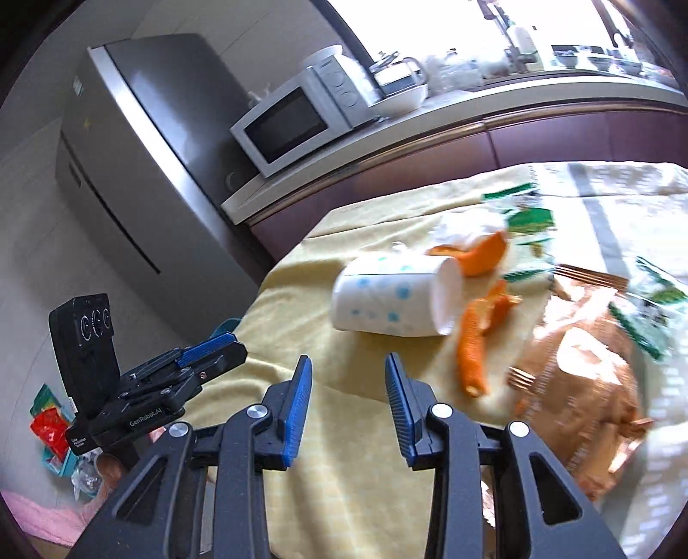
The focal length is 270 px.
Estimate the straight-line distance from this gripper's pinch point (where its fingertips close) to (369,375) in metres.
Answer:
0.062

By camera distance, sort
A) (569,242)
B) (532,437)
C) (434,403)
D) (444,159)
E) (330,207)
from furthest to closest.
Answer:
(330,207), (444,159), (569,242), (434,403), (532,437)

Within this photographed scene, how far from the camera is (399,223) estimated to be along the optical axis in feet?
1.036

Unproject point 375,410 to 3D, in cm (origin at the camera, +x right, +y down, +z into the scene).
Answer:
(1.9, 7.5, 16.3)

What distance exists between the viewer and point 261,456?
6.4 cm

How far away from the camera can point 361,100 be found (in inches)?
23.31

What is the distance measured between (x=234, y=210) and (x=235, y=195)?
0.074m

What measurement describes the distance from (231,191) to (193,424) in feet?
2.482

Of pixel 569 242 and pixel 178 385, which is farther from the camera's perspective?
pixel 569 242

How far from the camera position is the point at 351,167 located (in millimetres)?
555

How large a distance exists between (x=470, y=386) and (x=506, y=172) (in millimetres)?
279

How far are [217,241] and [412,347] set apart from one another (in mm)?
716

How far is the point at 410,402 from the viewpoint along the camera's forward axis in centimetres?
8.3

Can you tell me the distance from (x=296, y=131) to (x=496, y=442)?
86.5 centimetres

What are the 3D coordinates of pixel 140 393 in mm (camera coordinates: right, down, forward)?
(-135, 63, 127)

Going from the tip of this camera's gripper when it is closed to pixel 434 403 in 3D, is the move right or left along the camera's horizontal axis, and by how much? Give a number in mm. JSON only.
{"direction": "right", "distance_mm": 30}

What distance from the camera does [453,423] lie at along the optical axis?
0.070 meters

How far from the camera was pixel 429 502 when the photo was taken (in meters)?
0.104

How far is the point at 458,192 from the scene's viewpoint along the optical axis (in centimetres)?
29.1

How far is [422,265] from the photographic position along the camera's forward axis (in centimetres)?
15.6

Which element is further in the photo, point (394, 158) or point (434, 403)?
point (394, 158)

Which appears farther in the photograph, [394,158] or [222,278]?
[222,278]

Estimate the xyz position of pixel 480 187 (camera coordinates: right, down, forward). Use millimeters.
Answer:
(165, -136, 273)

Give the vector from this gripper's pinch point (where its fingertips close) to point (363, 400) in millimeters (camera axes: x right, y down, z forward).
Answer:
(11, 35, 44)

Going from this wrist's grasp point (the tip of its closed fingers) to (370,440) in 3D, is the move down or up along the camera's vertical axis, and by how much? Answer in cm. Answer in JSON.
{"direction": "down", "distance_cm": 5.4}

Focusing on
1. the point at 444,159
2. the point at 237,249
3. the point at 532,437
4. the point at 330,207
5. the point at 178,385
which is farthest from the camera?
the point at 237,249

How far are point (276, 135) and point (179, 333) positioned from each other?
1213 millimetres
